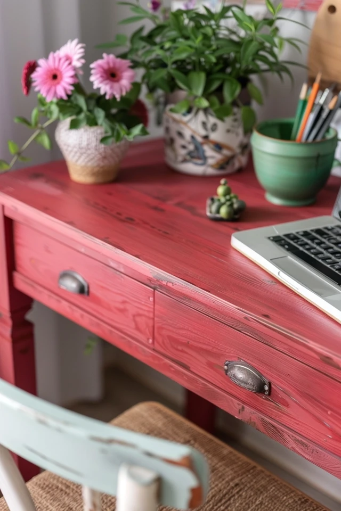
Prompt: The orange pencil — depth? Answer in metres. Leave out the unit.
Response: 1.45

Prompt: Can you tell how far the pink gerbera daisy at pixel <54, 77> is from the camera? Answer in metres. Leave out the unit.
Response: 1.49

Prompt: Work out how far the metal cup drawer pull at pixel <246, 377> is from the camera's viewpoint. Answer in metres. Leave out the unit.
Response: 1.23

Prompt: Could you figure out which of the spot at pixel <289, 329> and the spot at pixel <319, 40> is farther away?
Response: spot at pixel <319, 40>

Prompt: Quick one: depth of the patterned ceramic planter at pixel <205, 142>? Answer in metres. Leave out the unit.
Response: 1.58

